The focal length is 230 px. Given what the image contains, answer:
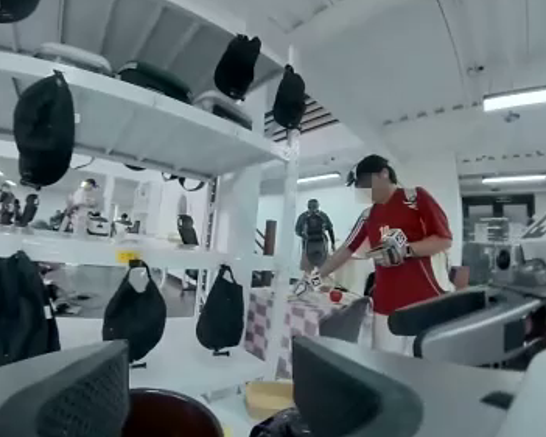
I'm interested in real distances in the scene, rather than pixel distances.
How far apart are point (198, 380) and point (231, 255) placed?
1.339 ft

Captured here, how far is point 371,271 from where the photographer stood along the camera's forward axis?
3853mm

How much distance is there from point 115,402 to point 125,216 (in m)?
5.45

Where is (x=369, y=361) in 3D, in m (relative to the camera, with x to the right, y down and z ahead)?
(0.030, 0.040, 0.062)

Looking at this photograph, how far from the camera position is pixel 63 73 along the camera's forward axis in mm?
354

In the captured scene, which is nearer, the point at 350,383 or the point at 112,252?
the point at 350,383

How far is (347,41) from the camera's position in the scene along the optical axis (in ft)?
6.28

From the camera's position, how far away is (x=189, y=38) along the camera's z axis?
0.79 metres

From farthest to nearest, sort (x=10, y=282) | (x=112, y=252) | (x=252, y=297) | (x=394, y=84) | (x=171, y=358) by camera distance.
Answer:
1. (x=394, y=84)
2. (x=252, y=297)
3. (x=171, y=358)
4. (x=112, y=252)
5. (x=10, y=282)

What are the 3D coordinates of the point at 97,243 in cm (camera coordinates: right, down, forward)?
(-38.7, 5.6, 42.6)

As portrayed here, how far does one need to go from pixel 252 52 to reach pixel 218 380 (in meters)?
1.09

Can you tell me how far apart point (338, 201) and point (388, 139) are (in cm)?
152.0

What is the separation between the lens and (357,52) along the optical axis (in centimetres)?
204.3

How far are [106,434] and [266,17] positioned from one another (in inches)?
94.18

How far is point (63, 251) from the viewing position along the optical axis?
0.37 m

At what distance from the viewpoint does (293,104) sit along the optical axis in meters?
0.90

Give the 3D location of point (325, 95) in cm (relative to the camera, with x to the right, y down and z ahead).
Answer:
(59.4, -127.9, 237.7)

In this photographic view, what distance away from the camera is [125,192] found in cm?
462.6

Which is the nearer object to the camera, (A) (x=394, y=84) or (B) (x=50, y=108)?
(B) (x=50, y=108)

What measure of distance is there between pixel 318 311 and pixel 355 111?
2576 millimetres

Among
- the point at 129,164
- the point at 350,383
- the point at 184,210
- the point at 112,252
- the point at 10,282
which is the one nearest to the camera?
the point at 350,383

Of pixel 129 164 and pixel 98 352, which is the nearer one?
pixel 98 352

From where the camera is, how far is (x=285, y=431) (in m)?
0.18
